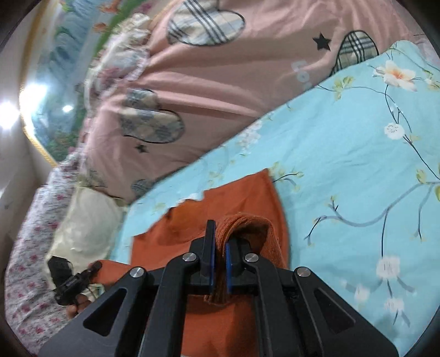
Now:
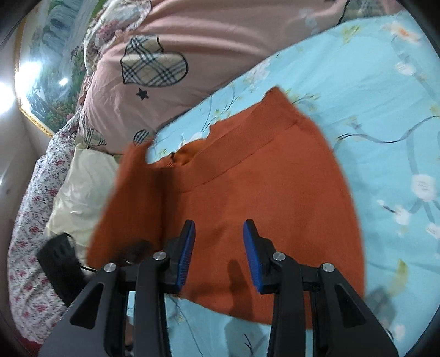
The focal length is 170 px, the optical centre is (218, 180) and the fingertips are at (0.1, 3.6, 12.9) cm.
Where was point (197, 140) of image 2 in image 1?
[192, 201]
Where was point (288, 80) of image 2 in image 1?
[277, 149]
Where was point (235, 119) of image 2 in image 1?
[227, 189]
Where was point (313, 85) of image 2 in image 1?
[300, 159]
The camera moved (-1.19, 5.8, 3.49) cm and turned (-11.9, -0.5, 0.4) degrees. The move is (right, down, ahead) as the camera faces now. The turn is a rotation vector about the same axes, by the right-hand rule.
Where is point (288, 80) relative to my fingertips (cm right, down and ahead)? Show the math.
In image 1: (277, 149)
Lens distortion: too large to triangulate
Depth ≈ 23.6 cm
Right of the camera ≈ 12.0 cm
Down from the camera ≈ -17.3 cm
From the fingertips = (right, down, depth) - fingertips = (12.0, -17.3, 23.6) - (0.1, 3.6, 12.9) = (11.9, -20.9, 10.7) cm
Is that point where the fingertips would close? no
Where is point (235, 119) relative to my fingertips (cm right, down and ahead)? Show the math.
In image 1: (227, 189)
Lens distortion: too large to triangulate
Depth ≈ 28.1 cm
Right of the camera ≈ 3.0 cm
Down from the camera ≈ -10.7 cm
From the fingertips = (right, down, depth) - fingertips = (3.0, -10.7, 28.1) - (0.1, 3.6, 12.9) = (2.9, -14.3, 15.2) cm
Is that point where the fingertips would close? no
